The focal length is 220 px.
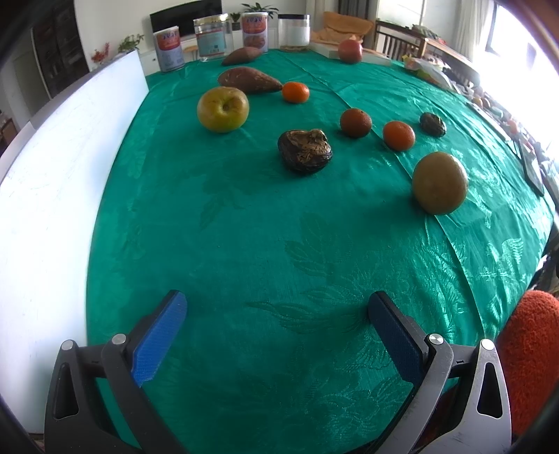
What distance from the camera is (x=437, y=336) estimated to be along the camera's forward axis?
0.205 ft

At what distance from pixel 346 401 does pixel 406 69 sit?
74.4 cm

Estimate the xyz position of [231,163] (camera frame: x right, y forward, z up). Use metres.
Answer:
(-0.038, 0.171, 0.056)

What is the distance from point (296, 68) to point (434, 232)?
1.205 feet

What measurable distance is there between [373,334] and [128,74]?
0.402 m

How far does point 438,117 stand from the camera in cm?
19.9

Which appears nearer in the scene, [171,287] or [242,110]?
[171,287]

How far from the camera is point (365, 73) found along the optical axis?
0.335m

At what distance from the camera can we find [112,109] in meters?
0.166

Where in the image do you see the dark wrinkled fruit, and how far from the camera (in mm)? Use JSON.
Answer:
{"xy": [305, 151], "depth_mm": 147}

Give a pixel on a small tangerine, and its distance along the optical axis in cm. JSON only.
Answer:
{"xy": [295, 92], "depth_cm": 21.4}

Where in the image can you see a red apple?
(350,51)

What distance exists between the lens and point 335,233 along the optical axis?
0.443 ft

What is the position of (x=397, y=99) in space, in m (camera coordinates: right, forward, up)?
(0.201, 0.269, 0.220)

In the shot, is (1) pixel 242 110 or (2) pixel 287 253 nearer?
(2) pixel 287 253

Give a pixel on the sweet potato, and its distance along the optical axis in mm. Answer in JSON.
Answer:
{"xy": [249, 80], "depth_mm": 225}

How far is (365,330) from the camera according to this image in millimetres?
103

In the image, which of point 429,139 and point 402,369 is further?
point 429,139

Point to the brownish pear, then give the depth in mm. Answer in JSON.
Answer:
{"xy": [439, 182], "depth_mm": 118}

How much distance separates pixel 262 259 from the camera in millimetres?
126

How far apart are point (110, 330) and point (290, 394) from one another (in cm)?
11.7

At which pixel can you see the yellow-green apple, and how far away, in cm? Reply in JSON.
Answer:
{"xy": [223, 109], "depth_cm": 16.6}

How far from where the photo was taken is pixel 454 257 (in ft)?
0.402
